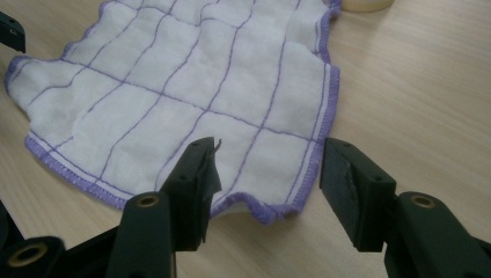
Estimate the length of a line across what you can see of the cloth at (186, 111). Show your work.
Real span ≈ 25.0 cm
Edge pixels: (27, 111), (334, 111)
Span in the image = 334 − 27 = 307 px
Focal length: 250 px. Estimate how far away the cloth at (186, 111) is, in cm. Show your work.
Distance = focal length × real span ÷ span in the image = 250 × 25.0 ÷ 307 = 20.4 cm
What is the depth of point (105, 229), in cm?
15.3
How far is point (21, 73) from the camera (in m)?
0.236
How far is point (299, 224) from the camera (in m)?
0.144
